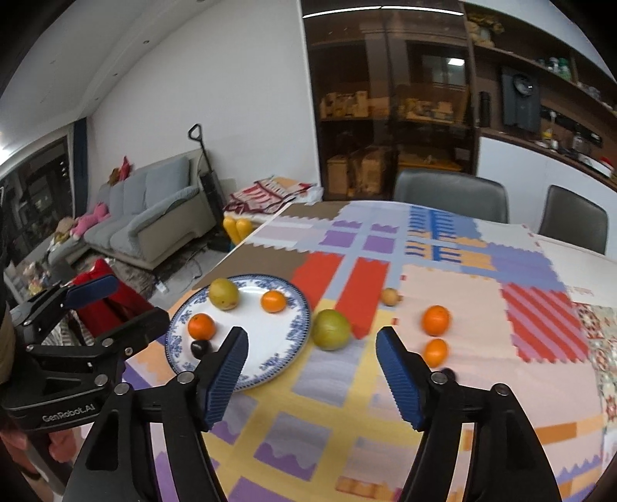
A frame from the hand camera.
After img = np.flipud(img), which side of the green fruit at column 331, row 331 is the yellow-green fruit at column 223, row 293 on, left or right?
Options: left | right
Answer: left
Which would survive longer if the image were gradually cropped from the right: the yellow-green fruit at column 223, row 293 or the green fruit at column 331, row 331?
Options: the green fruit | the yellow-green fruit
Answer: the yellow-green fruit
